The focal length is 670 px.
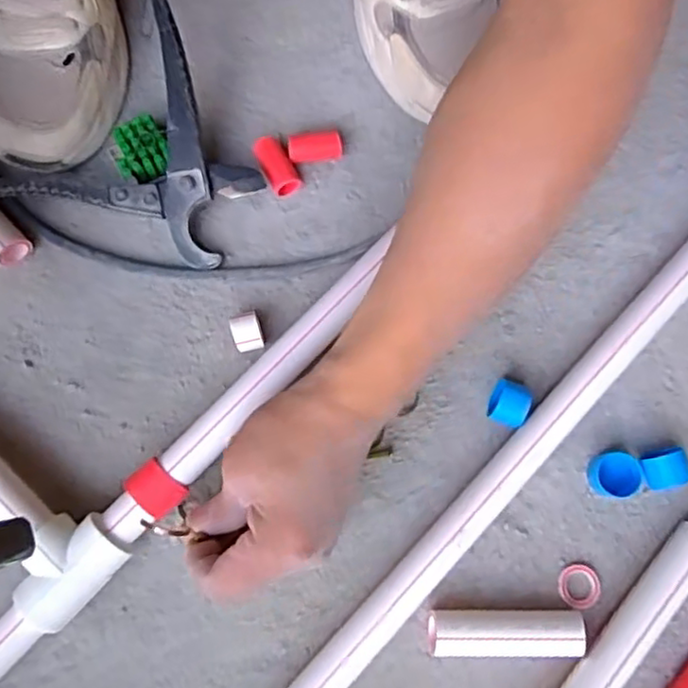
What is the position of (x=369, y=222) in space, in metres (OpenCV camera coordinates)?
(0.018, -0.087, 0.479)

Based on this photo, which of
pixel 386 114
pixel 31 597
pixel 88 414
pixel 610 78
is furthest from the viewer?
pixel 386 114

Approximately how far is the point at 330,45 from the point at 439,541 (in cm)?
37.4

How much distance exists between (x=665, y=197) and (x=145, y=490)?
0.41 meters

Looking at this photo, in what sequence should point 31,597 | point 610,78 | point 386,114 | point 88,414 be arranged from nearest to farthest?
1. point 610,78
2. point 31,597
3. point 88,414
4. point 386,114

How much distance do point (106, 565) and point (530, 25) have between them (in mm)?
359

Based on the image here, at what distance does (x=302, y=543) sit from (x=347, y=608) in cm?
10.5

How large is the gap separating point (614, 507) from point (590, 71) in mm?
277

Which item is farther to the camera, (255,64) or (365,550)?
(255,64)

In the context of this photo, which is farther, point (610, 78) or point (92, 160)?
point (92, 160)

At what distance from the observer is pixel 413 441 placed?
43.8cm

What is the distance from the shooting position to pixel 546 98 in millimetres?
283

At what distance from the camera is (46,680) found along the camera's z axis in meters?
0.40

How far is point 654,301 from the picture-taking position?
0.45 metres

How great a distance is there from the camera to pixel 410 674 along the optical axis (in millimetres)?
407

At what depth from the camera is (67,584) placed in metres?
0.38

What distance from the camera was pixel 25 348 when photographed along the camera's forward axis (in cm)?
44.9

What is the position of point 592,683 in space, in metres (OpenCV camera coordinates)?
(0.143, 0.196, 0.384)

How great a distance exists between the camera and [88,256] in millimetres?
461

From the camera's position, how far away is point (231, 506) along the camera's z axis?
370 mm

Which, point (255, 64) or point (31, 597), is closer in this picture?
point (31, 597)

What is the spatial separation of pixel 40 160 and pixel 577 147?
13.93 inches

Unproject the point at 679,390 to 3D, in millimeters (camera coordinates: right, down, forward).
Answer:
(226, 32, 450)
